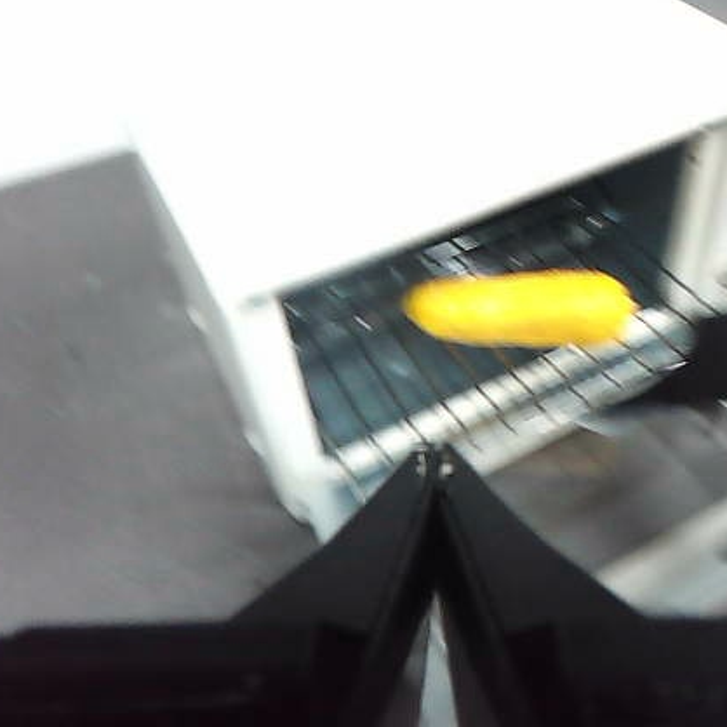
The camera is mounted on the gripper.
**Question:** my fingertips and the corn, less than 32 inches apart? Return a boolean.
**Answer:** true

